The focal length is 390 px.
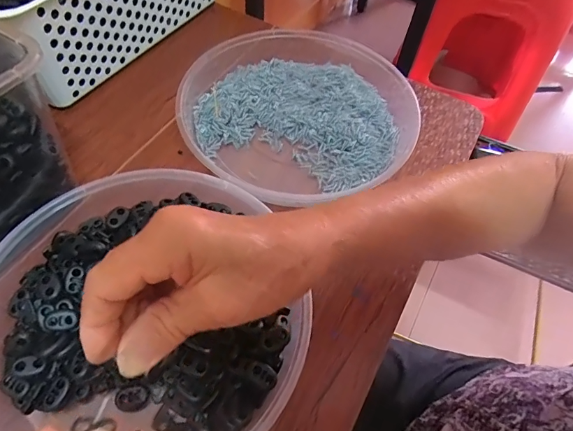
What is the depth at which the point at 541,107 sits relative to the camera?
1.543 metres

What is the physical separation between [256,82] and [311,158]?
114mm

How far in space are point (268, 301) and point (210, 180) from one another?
0.166 m

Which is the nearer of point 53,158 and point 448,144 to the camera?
point 53,158

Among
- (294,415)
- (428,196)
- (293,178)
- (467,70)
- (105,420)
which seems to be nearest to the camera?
(105,420)

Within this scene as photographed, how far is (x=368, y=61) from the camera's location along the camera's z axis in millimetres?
447

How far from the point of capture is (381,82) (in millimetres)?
447

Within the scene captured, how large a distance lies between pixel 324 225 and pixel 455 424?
207 millimetres

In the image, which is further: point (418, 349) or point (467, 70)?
point (467, 70)

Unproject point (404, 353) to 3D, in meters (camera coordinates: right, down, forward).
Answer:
(0.124, 0.145, 0.409)

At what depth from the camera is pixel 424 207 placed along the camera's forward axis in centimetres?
23.1

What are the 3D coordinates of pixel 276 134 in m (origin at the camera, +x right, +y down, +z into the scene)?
(-0.010, -0.084, 0.404)

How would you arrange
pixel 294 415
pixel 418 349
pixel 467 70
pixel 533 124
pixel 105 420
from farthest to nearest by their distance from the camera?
1. pixel 533 124
2. pixel 467 70
3. pixel 418 349
4. pixel 294 415
5. pixel 105 420

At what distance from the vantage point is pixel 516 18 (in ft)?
2.735

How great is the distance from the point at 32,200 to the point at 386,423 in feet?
1.277

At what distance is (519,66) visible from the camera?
3.314 feet

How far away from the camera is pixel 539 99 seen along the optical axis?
150.2 cm

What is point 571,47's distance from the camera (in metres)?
1.419

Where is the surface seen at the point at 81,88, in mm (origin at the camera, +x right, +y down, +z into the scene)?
(-212, -131, 402)

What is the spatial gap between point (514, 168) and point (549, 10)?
2.679 ft

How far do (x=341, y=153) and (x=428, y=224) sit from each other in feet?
0.564

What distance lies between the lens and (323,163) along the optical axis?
0.389 meters

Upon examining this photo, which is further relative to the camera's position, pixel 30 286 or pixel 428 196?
pixel 30 286
